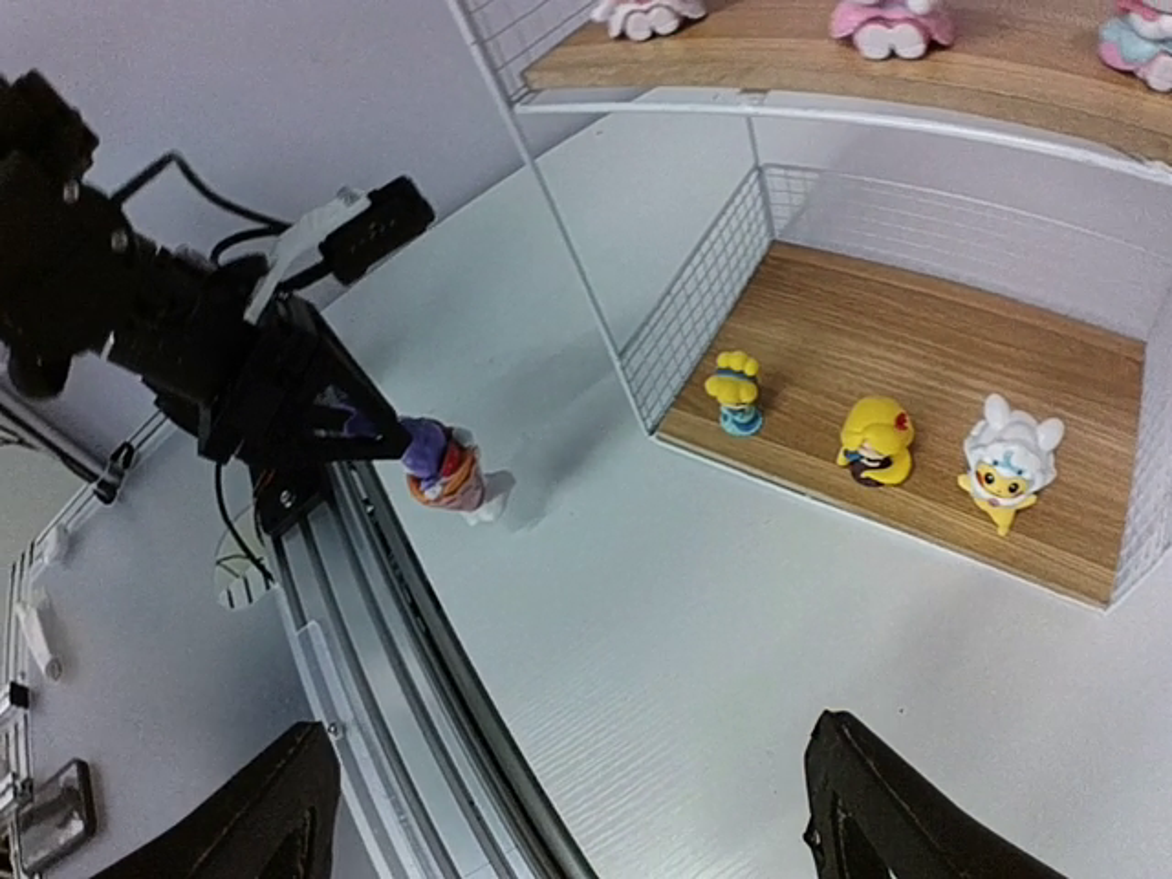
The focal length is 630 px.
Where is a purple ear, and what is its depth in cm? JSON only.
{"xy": [429, 438], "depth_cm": 33.1}
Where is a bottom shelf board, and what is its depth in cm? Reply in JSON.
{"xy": [839, 330], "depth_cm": 38.6}
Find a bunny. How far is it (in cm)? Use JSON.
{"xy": [1011, 447], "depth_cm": 23.8}
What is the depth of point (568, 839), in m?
0.288
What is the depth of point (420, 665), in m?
0.366
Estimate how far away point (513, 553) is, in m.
0.398
